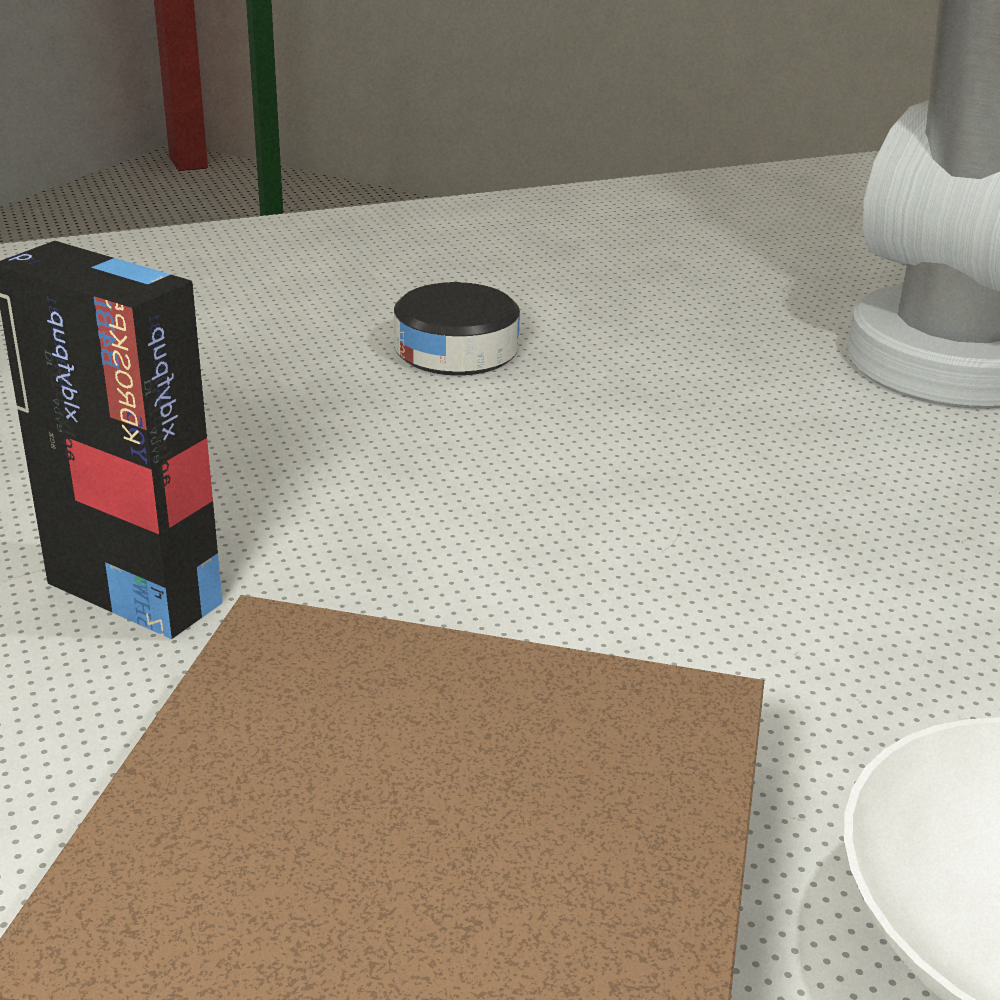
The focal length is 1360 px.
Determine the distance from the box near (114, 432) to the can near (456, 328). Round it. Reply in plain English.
The straight-line distance between the box near (114, 432) and the can near (456, 328) is 33 centimetres.
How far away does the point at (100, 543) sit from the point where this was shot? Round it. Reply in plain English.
In camera coordinates, the point at (100, 543) has a depth of 64 centimetres.
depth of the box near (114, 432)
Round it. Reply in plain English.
The estimated depth of the box near (114, 432) from the camera is 60 centimetres.
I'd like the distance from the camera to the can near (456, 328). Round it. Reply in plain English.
From the viewpoint of this photo, the can near (456, 328) is 88 centimetres away.
